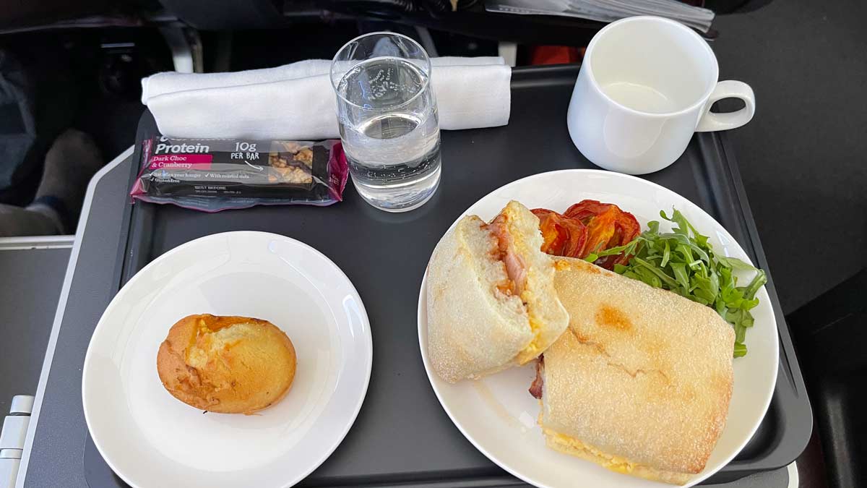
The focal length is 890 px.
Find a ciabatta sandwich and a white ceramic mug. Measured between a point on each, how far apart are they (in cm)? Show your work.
Ciabatta sandwich: at (634, 376), depth ≈ 44.1 cm
White ceramic mug: at (647, 95), depth ≈ 56.1 cm
Offset across the image ≈ 16.3 cm
Depth offset = 56.1 - 44.1 = 12.0 cm
Total distance = √(offset across the image² + depth offset²) = √(16.3² + 12.0²) = 20.2 cm
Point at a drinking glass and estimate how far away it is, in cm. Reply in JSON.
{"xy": [389, 119], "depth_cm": 52.2}
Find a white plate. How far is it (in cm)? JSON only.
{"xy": [506, 391], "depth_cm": 48.7}
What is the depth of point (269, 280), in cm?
52.8
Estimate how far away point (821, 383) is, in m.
0.620
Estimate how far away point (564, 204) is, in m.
0.532
